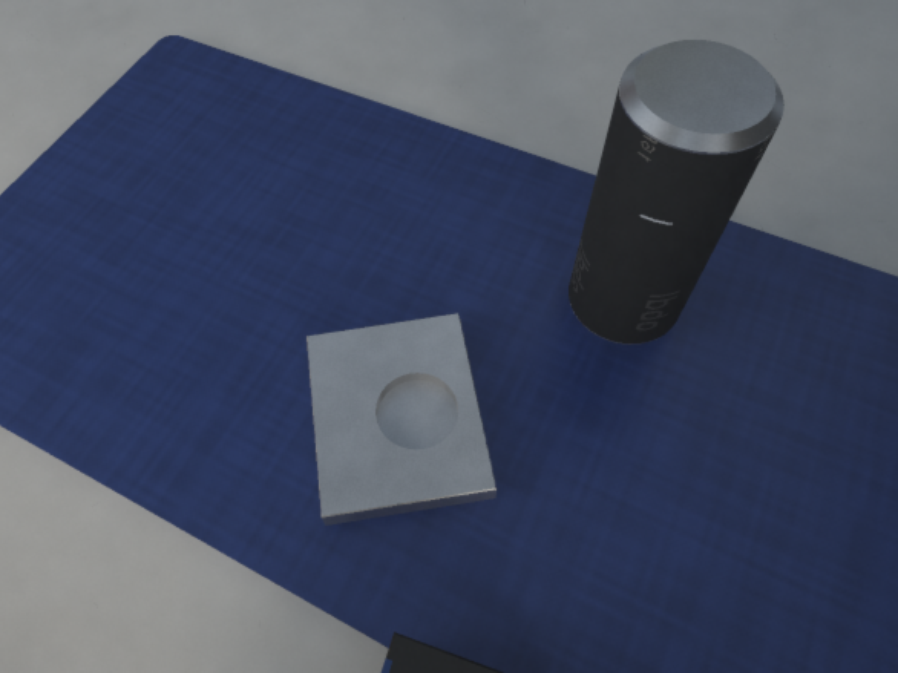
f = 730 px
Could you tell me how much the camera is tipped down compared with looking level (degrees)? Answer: Approximately 61°.
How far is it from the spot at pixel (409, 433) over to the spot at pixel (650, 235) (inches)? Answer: Approximately 5.1 in.
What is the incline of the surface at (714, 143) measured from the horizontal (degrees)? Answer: Approximately 45°.
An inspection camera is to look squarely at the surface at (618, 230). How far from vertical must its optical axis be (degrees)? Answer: Approximately 90°.
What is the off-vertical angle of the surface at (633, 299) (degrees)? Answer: Approximately 0°.
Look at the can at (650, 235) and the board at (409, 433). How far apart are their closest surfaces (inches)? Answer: Approximately 2.1 in.
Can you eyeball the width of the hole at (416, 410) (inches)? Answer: Approximately 1.4 in.
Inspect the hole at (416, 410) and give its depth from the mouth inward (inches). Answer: Approximately 0.3 in.
